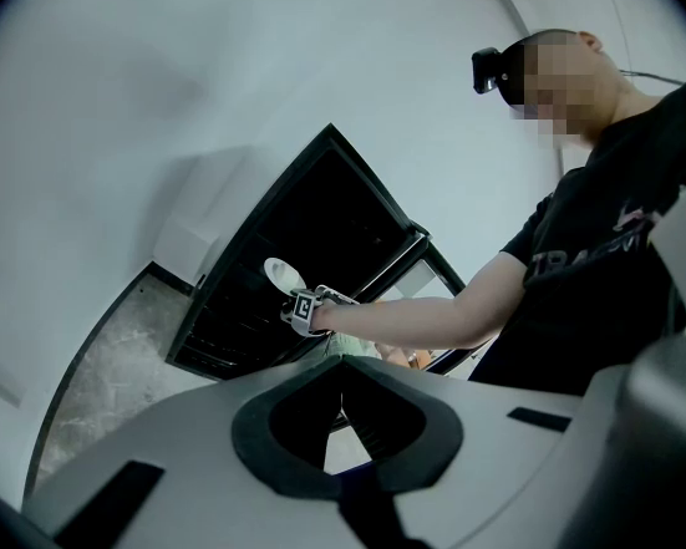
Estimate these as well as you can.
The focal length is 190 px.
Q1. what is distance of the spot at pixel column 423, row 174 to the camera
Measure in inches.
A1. The camera is 33.9 in from the spot at pixel column 423, row 174.

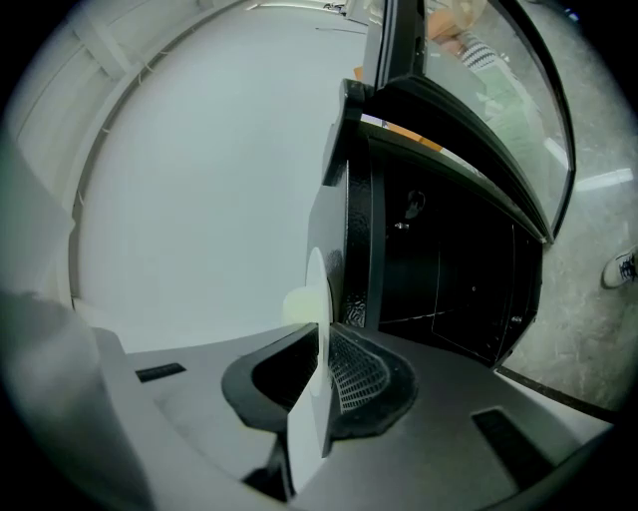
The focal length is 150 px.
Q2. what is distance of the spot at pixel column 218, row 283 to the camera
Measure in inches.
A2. The camera is 17.0 in from the spot at pixel column 218, row 283.

